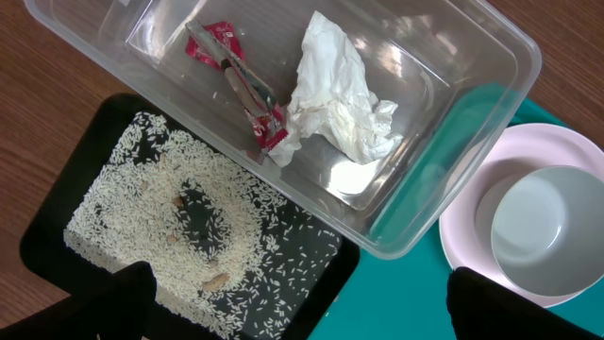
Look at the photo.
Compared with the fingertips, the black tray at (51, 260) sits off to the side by 0.246m to the left.
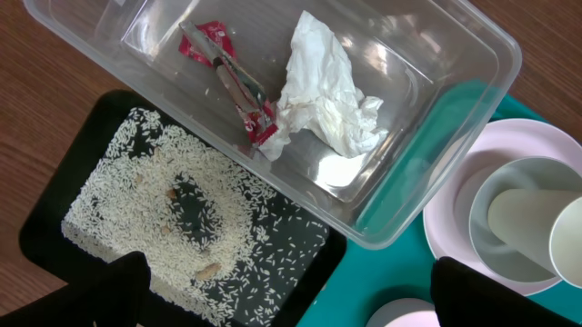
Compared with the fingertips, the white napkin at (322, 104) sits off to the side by 0.027m to the right.
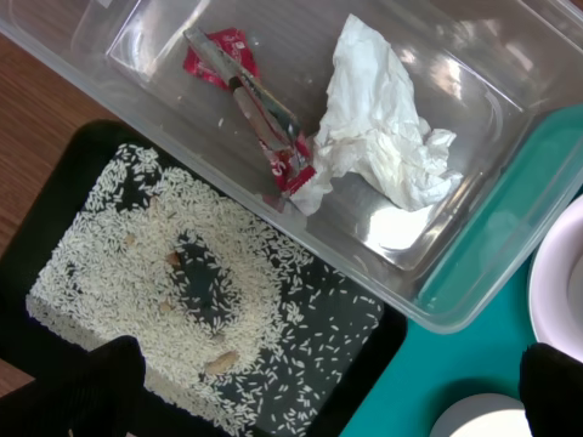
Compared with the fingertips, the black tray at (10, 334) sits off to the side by 0.259m to the left.
